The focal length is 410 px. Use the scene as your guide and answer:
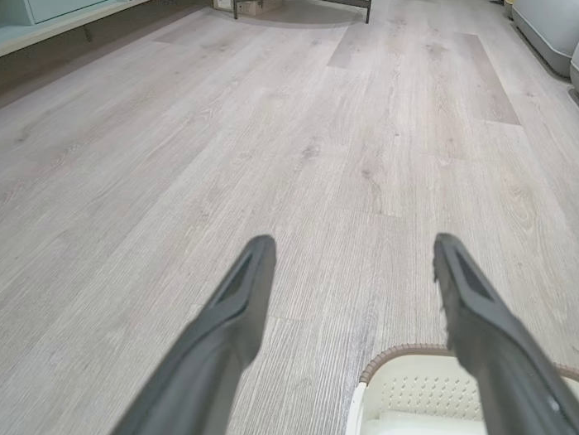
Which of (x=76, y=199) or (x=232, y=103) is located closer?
(x=76, y=199)

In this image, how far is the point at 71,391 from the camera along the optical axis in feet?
1.983

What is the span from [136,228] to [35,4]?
0.836m

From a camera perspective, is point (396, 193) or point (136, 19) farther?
point (136, 19)

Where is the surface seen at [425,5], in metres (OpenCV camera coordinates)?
(0.967, -1.544, 2.725)

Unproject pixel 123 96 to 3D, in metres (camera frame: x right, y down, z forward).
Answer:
(-0.514, -0.382, 1.350)

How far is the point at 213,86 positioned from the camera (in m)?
1.421

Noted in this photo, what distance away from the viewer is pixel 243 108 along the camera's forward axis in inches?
50.77

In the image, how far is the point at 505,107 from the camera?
4.472 feet

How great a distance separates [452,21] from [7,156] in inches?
94.35

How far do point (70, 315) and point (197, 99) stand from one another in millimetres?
821

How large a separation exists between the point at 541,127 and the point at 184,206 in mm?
1165

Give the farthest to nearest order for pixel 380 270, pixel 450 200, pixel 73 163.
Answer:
pixel 73 163 > pixel 450 200 > pixel 380 270

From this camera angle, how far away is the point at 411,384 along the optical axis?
0.464 metres

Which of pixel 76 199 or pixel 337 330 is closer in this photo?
pixel 337 330

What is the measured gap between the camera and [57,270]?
0.780 metres

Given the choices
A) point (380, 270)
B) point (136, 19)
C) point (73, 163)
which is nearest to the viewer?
point (380, 270)

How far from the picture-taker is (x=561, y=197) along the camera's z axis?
0.927m

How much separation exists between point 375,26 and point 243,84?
1134 millimetres

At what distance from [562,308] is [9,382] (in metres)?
0.875

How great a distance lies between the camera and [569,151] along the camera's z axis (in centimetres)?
112.1

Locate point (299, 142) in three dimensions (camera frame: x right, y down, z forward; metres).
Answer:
(0.026, -0.212, 1.135)

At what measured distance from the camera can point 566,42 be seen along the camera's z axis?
1532 millimetres
